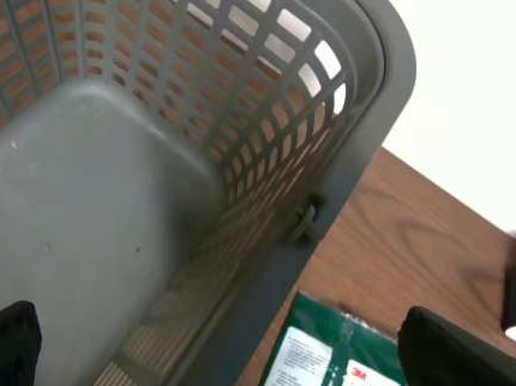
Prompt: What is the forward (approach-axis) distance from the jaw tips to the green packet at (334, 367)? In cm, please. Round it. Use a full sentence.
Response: The forward offset of the green packet at (334, 367) from the gripper's fingertips along the gripper's axis is 21 centimetres.

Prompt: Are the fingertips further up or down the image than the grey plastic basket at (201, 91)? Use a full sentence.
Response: In the image, the fingertips appear further down.

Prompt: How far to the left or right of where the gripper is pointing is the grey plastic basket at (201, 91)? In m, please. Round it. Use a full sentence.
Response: Relative to the jaws, the side-to-side position of the grey plastic basket at (201, 91) is 0.02 metres to the left.

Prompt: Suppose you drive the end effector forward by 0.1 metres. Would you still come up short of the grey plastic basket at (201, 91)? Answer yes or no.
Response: yes

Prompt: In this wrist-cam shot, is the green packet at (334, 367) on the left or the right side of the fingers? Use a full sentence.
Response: In the photo, the green packet at (334, 367) is found to the right of the gripper.

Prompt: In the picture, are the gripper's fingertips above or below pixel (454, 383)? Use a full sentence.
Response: In the picture, the gripper's fingertips are above pixel (454, 383).

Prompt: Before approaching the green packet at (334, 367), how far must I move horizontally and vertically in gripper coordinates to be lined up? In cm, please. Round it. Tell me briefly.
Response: You'd move 12 centimetres to the right and 27 centimetres down.

